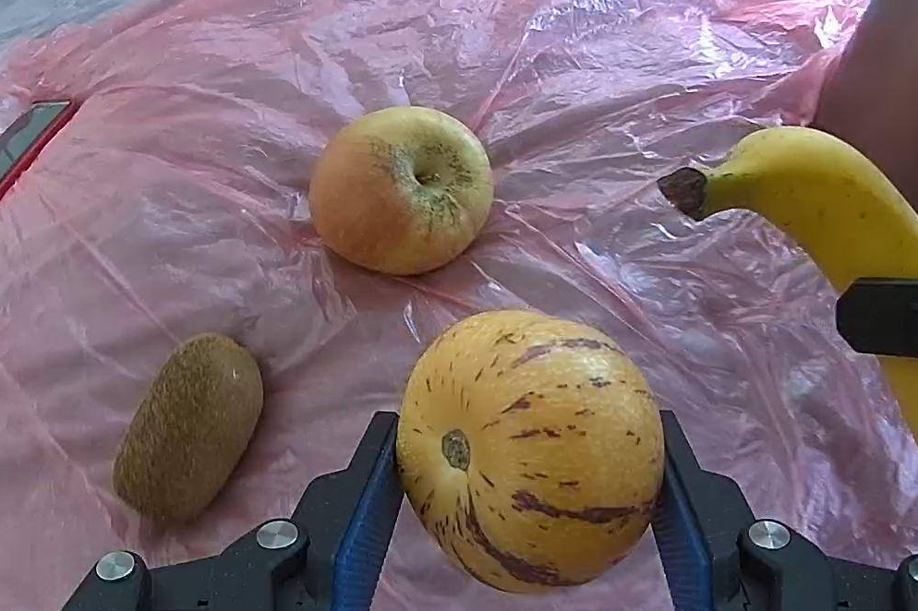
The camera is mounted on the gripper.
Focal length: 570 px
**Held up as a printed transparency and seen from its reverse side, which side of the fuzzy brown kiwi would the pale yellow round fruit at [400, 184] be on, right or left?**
left

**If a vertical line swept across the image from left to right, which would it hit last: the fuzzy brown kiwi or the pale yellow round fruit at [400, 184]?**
the pale yellow round fruit

